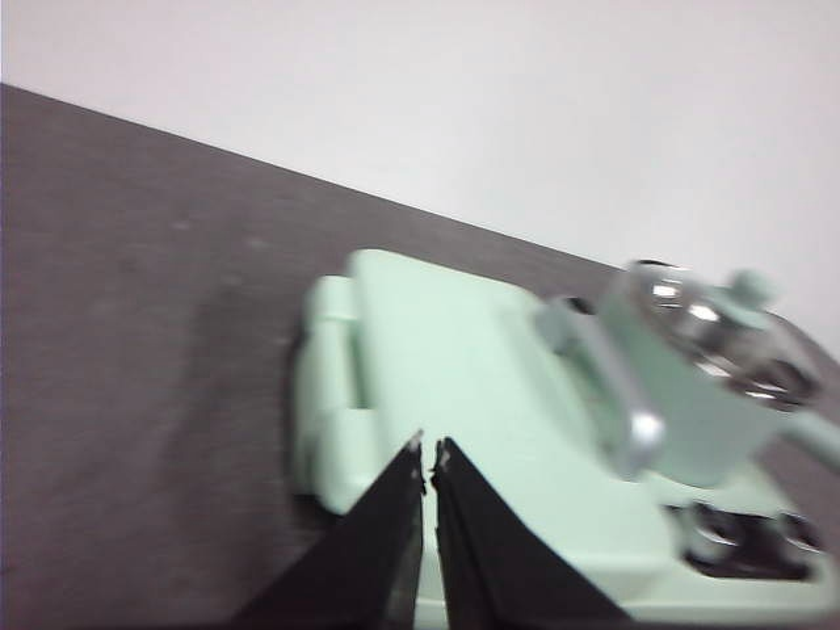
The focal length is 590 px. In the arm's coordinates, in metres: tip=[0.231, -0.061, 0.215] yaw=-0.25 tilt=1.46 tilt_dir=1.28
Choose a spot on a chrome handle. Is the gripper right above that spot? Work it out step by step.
Chrome handle: at (567, 324)
Going straight down, the gripper lands: below the picture
Gap right in the picture: about 0.122 m
Gap up in the picture: about 0.251 m
Picture right, in the arm's axes = (cos(yaw), sin(yaw)) = (cos(-0.25), sin(-0.25)) = (0.969, -0.247)
Picture up, in the arm's axes = (-sin(yaw), cos(yaw)) = (0.247, 0.969)
Move = gap right * picture right + gap up * picture up = 0.122 * (0.969, -0.247) + 0.251 * (0.247, 0.969) = (0.180, 0.213) m
Target = tip + move = (0.231, -0.061) + (0.180, 0.213) = (0.411, 0.152) m
Length of the move = sqrt(0.180^2 + 0.213^2) = 0.279 m
Lined up (within 0.02 m)? 0.279 >= 0.02, so no
